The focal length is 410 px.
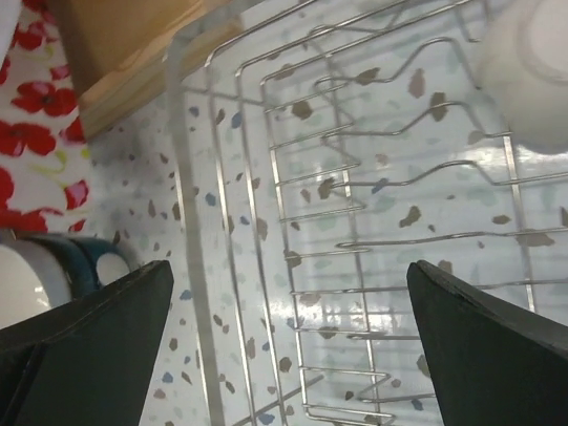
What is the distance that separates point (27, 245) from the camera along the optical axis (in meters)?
0.389

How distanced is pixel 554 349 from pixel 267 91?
33.3 centimetres

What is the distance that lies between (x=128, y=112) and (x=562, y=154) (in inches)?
16.36

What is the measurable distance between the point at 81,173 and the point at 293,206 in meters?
0.189

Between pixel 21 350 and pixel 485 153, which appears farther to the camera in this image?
pixel 485 153

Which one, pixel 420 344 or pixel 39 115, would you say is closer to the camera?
pixel 420 344

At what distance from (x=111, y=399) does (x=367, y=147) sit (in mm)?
261

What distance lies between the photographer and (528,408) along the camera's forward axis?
0.071 metres

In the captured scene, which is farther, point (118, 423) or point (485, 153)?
point (485, 153)

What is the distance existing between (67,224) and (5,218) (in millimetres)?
46

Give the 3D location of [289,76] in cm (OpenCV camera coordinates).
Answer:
(0.5, -11.8, 35.6)

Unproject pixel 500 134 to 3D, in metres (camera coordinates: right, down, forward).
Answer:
(0.141, -0.051, 0.266)

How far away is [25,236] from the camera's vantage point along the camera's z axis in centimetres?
40.9

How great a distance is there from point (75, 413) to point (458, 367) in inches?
3.55

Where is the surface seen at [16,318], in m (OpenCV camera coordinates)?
(-0.245, 0.097, 0.377)

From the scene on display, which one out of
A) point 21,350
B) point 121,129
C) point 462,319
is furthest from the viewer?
point 121,129

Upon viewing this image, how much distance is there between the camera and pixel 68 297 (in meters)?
0.386

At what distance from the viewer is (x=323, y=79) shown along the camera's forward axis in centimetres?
33.8

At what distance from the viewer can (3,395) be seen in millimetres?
66

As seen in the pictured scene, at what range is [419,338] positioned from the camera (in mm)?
302

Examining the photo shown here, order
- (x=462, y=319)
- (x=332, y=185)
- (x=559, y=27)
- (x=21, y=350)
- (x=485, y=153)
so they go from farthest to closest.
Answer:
(x=332, y=185) → (x=485, y=153) → (x=559, y=27) → (x=462, y=319) → (x=21, y=350)

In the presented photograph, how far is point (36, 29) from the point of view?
0.451 meters

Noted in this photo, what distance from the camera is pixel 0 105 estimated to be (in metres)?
0.375
